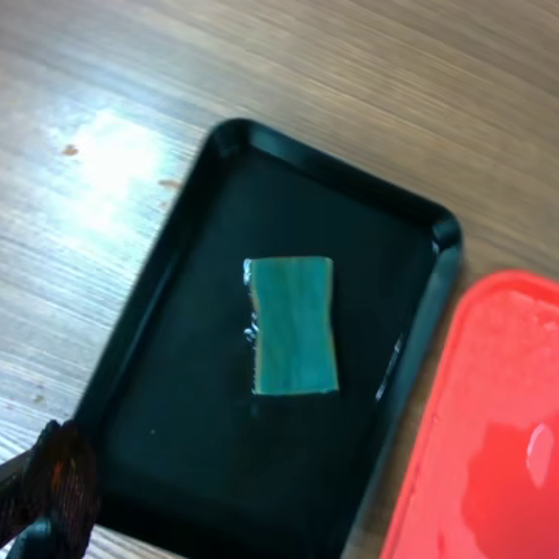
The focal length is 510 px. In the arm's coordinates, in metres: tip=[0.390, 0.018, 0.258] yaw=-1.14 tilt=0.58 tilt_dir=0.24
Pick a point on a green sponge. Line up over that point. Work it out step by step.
Green sponge: at (288, 280)
Where the gripper would land: (297, 372)
Offset right in the image ≈ -0.007 m
Offset up in the image ≈ 0.061 m
Image right, in the arm's axes = (cos(yaw), sin(yaw)) = (cos(-1.14), sin(-1.14)) = (0.418, -0.909)
Image up, in the arm's axes = (-sin(yaw), cos(yaw)) = (0.909, 0.418)
Move = offset right × image right + offset up × image up = -0.007 × (0.418, -0.909) + 0.061 × (0.909, 0.418) = (0.053, 0.032) m
Target = tip + move = (0.390, 0.018) + (0.053, 0.032) = (0.443, 0.050) m
Length of the move = √(0.053² + 0.032²) = 0.062 m
Already lined up (within 0.02 m)? 0.062 ≥ 0.02, so no
